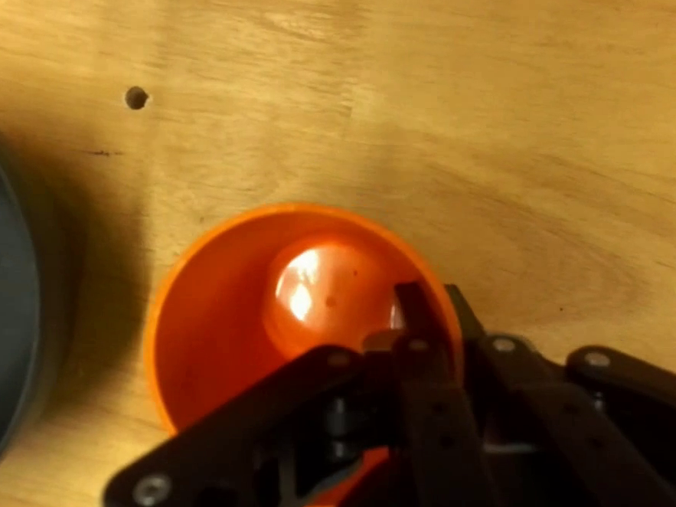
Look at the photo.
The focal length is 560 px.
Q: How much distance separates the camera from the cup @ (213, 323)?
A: From the viewpoint of this photo, the cup @ (213, 323) is 18.8 centimeters away.
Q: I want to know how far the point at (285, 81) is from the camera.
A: The point at (285, 81) lies at roughly 23.1 centimeters from the camera.
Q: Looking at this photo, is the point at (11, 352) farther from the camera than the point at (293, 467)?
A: yep
